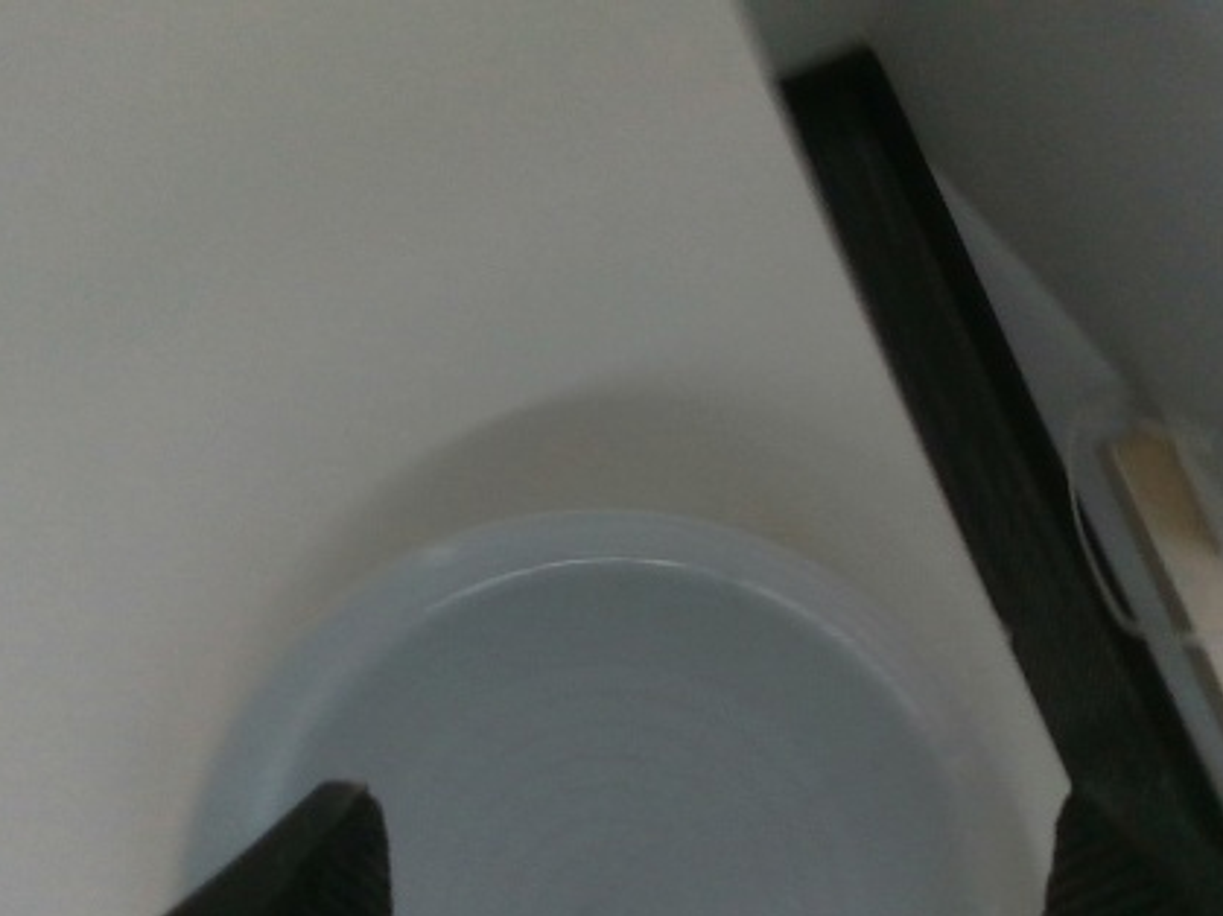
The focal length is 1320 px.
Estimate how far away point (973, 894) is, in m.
0.288
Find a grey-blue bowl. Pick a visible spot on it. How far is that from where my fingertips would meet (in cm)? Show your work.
Where the fingertips would meet: at (719, 873), depth ≈ 11.9 cm
Grey-blue bowl: at (620, 762), depth ≈ 29.3 cm
Ahead = object depth - fingertip depth = 29.3 - 11.9 = 17.4 cm
Right of the fingertips ≈ -1.2 cm
Down from the fingertips ≈ 2.2 cm
Straight-line distance = √(ahead² + right² + down²) = √(17.4² + (-1.2)² + 2.2²) = 17.6 cm
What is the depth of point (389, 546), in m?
0.302
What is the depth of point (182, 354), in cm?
30.8
